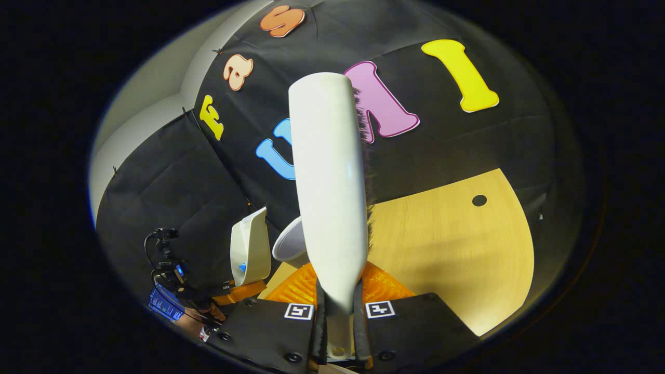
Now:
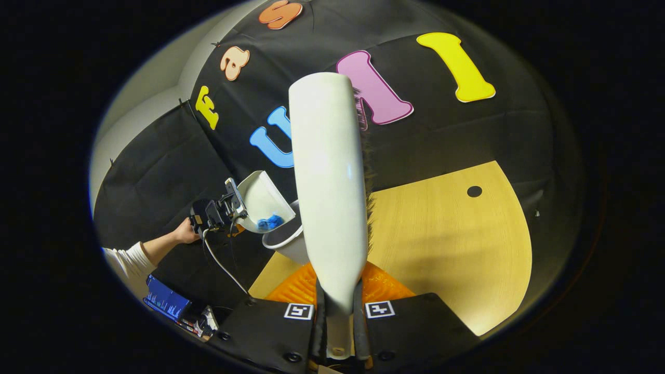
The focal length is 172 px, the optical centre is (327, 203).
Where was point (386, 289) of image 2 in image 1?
on the gripper
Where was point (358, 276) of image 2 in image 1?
on the gripper
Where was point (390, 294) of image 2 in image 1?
on the gripper
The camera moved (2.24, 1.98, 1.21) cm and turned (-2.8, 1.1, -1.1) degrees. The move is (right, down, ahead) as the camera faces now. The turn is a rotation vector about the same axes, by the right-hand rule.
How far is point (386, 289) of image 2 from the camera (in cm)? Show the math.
Same point in image 1: it moves with the camera, so can't triangulate
Estimated depth ≈ 8.5 cm
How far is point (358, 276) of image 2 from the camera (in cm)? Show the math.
Same point in image 1: it moves with the camera, so can't triangulate
Estimated depth ≈ 9.2 cm
